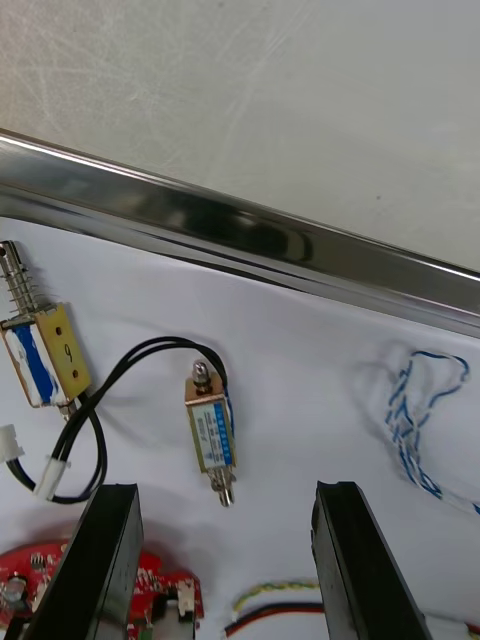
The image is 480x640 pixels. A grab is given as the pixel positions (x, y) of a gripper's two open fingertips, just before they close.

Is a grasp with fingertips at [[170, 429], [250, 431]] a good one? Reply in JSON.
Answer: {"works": true}

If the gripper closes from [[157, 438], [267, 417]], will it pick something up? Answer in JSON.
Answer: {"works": true}

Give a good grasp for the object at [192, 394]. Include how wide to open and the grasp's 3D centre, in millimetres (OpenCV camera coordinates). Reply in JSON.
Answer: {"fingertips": [[166, 449], [260, 438]], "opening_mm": 35, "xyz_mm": [-6, 50, 146]}

